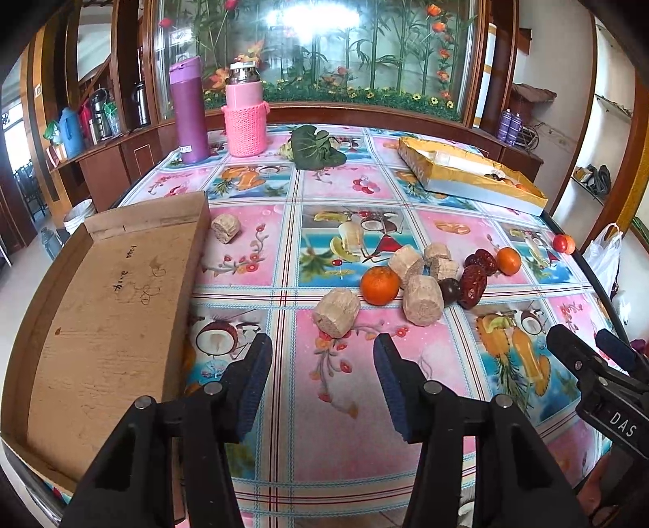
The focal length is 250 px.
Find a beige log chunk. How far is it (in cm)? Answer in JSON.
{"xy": [336, 310], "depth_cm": 16.4}
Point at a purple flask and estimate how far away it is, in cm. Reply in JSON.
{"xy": [185, 81], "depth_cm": 29.5}
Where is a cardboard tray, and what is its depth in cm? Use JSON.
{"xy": [442, 167], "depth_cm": 31.2}
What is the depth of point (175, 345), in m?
0.138
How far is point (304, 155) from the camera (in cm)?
36.8
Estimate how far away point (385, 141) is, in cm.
49.3
